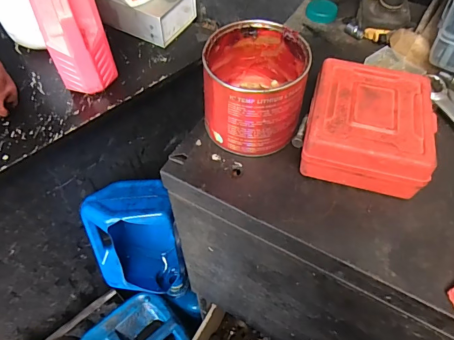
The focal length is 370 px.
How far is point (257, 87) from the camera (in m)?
0.335
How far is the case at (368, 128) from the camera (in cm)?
37.0
